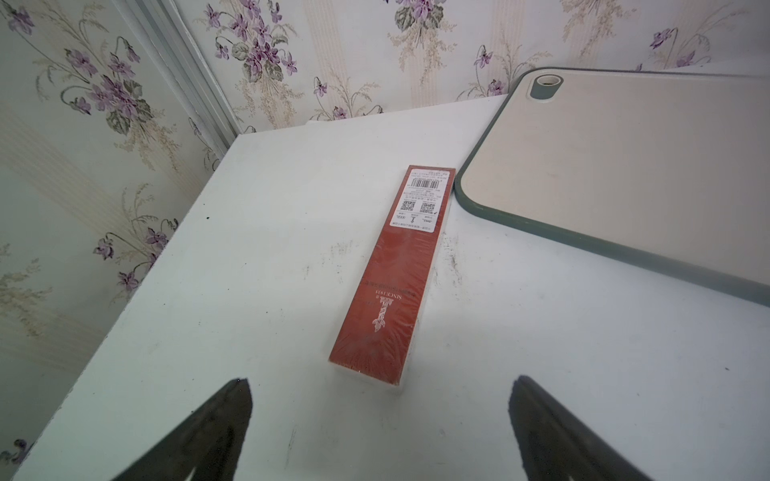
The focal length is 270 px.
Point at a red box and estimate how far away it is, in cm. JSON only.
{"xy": [373, 344], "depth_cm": 17.7}
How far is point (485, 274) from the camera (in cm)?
20.2
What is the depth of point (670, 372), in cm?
14.4
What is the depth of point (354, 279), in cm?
21.9
